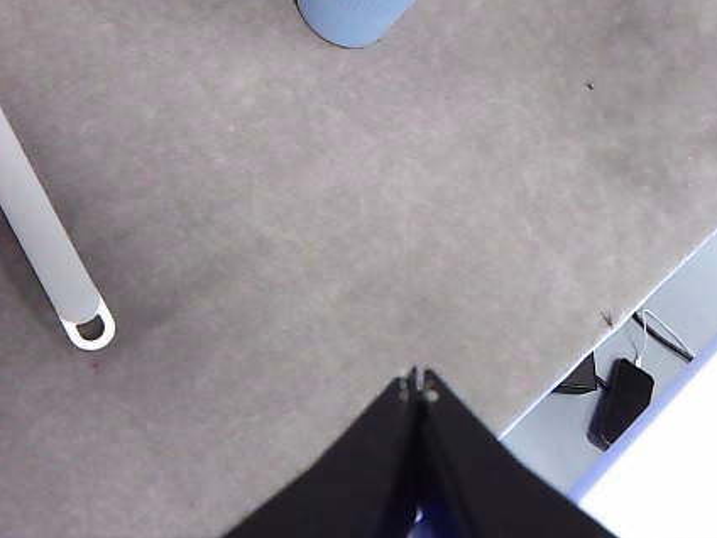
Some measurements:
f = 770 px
how far away is the spot at [242, 173] from the camera in this shot
Roughly is fine. Tell me briefly.
Answer:
Maybe 40 cm.
Could you work out the distance between the spot at [445, 310] and the spot at [459, 197]? Roughly is fine. Tell me briefly.
Answer:
Around 7 cm, point to point.
Please report how much more distance separates the camera from the spot at [225, 420] than from the spot at [428, 389]. Roughly is fine. Tell me briefly.
Answer:
Something like 24 cm.
Of the two, the spot at [445, 310] and the spot at [75, 533], which is closest to the camera? Answer in a sentence.
Answer:
Pretty sure it's the spot at [75, 533].
